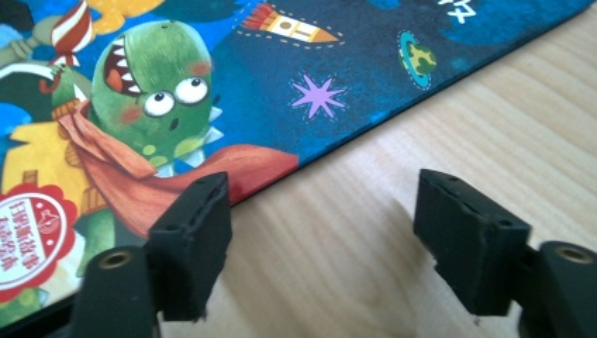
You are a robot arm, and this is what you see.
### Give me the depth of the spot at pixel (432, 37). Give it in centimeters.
It's 13.3 cm away.

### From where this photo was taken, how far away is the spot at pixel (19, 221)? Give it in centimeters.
About 9.3 cm from the camera.

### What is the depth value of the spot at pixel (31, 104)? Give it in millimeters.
It's 115 mm away.

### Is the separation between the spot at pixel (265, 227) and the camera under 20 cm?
yes

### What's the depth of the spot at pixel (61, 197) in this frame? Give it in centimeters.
That's 9.6 cm.

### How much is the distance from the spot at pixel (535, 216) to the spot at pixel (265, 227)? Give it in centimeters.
The distance is about 9.7 cm.

